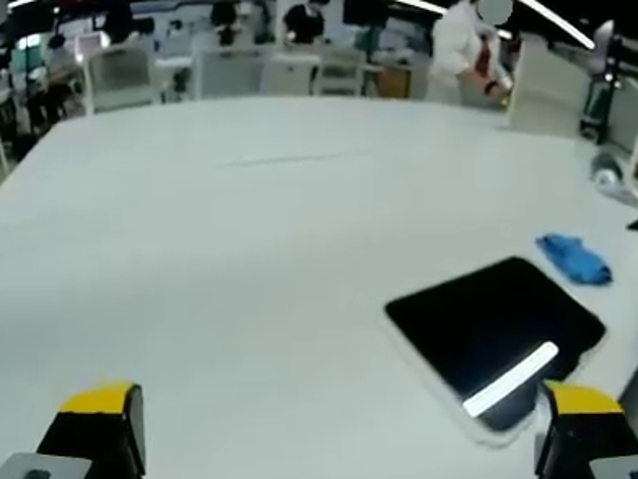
Does the crumpled blue cleaning cloth at pixel (573, 256) sit beyond the 81 cm mark from the camera? Return a boolean. false
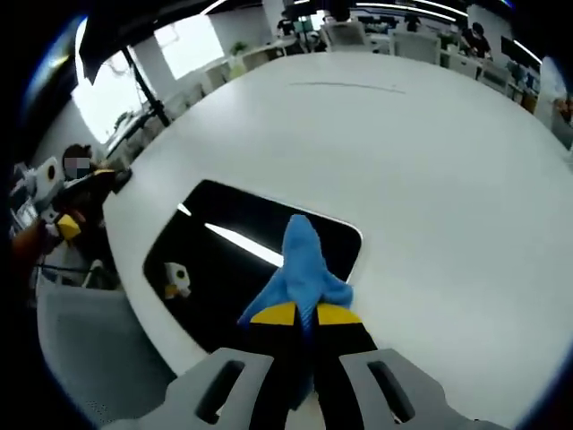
Does the blue cleaning cloth at pixel (303, 268) sit beyond the 30 cm mark from the camera? Return a boolean. false
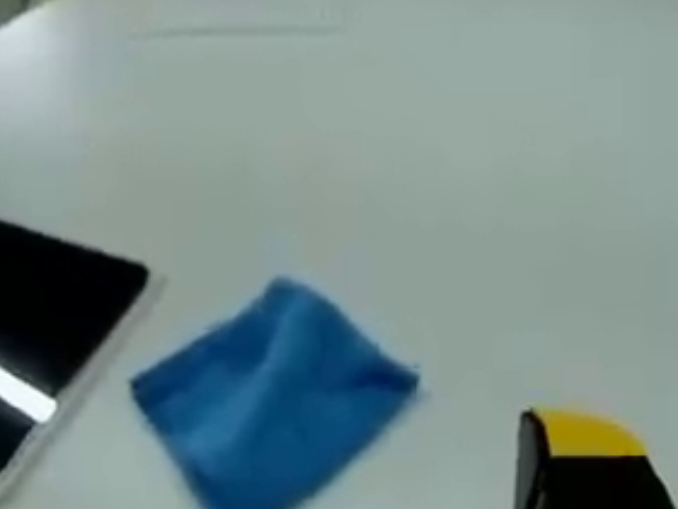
Does the blue cleaning cloth at pixel (272, 401) sit beyond the 40 cm mark from the camera? Return a boolean. false
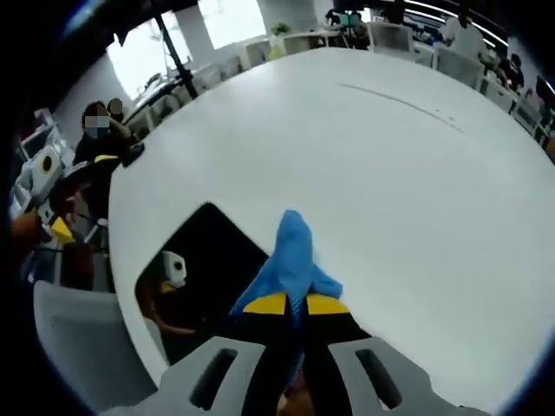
Does the blue cleaning cloth at pixel (290, 260) sit beyond the 7 cm mark from the camera? Return a boolean. true
